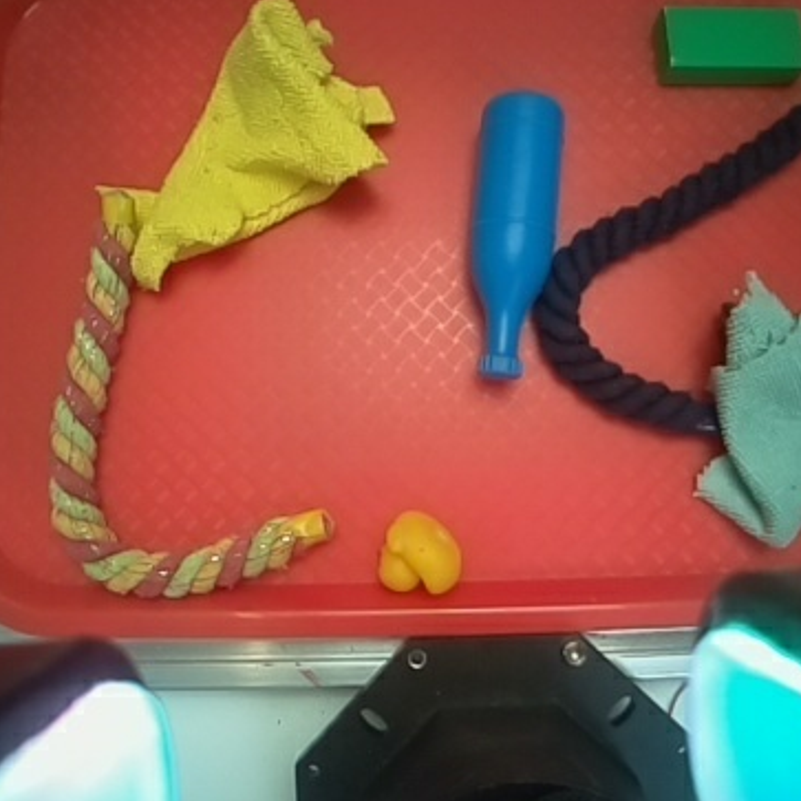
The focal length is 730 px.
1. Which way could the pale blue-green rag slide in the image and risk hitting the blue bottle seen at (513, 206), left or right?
left
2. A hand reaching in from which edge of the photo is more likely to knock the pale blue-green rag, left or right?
right
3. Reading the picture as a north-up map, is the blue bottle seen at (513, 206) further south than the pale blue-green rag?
no
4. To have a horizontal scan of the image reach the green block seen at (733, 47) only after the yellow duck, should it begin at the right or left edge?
left
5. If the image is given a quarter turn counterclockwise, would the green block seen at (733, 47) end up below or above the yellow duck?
above
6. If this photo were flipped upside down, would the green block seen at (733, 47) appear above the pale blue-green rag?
no
